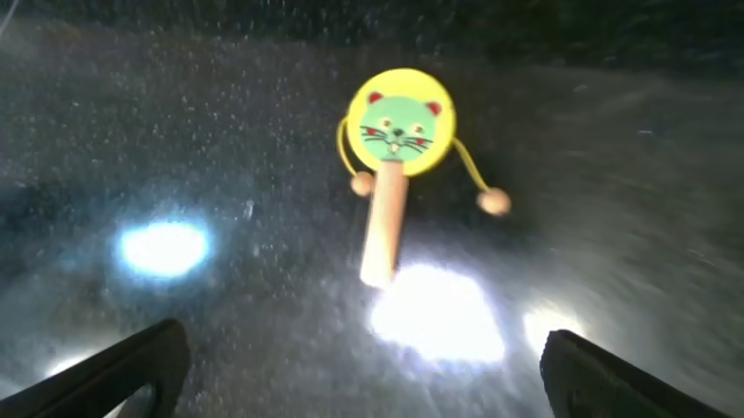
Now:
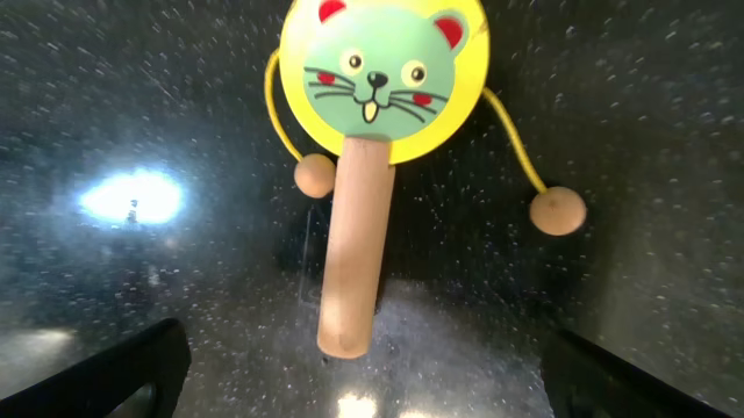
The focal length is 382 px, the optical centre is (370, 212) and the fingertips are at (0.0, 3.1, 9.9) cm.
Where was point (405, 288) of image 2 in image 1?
[412, 250]
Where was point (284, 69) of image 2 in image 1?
[349, 126]
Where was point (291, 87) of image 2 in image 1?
[352, 136]
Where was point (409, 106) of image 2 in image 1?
[414, 145]
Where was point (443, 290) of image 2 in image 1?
[435, 251]
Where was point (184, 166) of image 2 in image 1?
[284, 180]
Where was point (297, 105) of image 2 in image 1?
[355, 144]
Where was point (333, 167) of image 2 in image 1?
[372, 178]
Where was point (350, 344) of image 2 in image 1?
[382, 273]
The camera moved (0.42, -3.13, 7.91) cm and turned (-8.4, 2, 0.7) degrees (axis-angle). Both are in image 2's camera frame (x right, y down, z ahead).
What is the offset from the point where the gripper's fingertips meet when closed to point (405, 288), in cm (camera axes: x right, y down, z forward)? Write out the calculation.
Same point in image 1: (412, 250)
Lens distortion: small
Without the rotation = (412, 250) rotated by (8.4, -2, -0.7) degrees = (399, 193)
Disparity in y = 193 - 288 = -95 px
Pixels from centre = 193 - 212 = -19 px
Depth = (focal length * move down - pixels from centre * move ahead) / disparity = (382 * (-3.13) - (-19) * 7.91) / (-95) = (-1195.66 - (-150.29)) / (-95) = -1045.37 / (-95) = 11.0 cm
Right of the camera = (x - centre x) * depth / focal length = (405 - 370) * 11.0 / 382 = 1.0 cm
Down from the camera = (y - centre y) * depth / focal length = (288 - 212) * 11.0 / 382 = 2.2 cm
Offset = (right, down, depth) - fingertips = (1.0, 2.2, 11.0) - (0.0, 3.1, 9.9) = (1.0, -0.9, 1.1) cm
Between the fingers? maybe
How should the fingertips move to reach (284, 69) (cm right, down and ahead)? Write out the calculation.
Same point in image 1: (349, 126)
Lens distortion: small
Without the rotation = (349, 126) rotated by (8.4, -2, -0.7) degrees = (333, 65)
Disparity in x = 333 - 284 = 49 px
Pixels from centre = 333 - 370 = -37 px
Depth = (focal length * move right - pixels from centre * move ahead) / disparity = (382 * 0.42 - (-37) * 7.91) / 49 = (160.44 - (-292.67)) / 49 = 453.11 / 49 = 9.2 cm
Right of the camera = (x - centre x) * depth / focal length = (284 - 370) * 9.2 / 382 = -2.1 cm
Down from the camera = (y - centre y) * depth / focal length = (69 - 212) * 9.2 / 382 = -3.4 cm
Offset = (right, down, depth) - fingertips = (-2.1, -3.4, 9.2) - (0.0, 3.1, 9.9) = (-2.1, -6.5, -0.7) cm
Between the fingers? no
